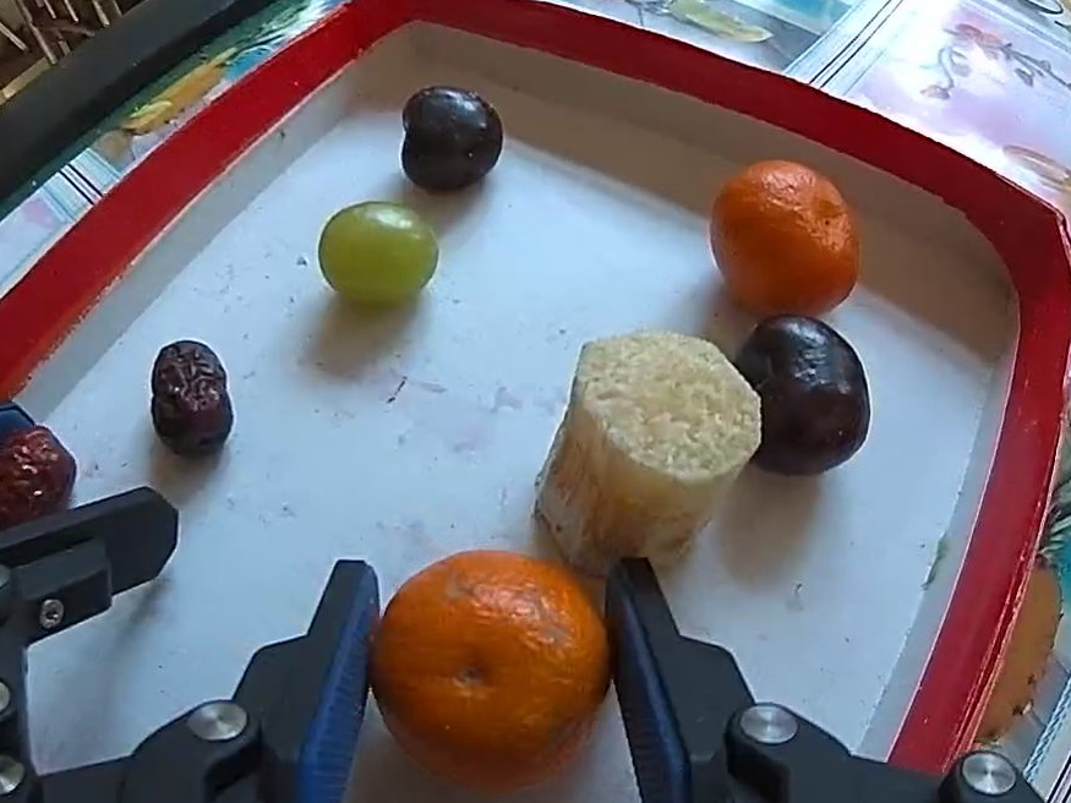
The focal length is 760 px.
To put the dark date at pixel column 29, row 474 at the image centre by turning the camera, should the camera turn right or left?
a) left
b) right
Answer: a)
With equal real widths, which would appear narrower in the image: the orange at pixel column 492, row 656 or the dark date?
a) the orange
b) the dark date
Answer: b)
Would the dark date be right of centre in a horizontally flipped copy of this image?
a) no
b) yes
Answer: b)
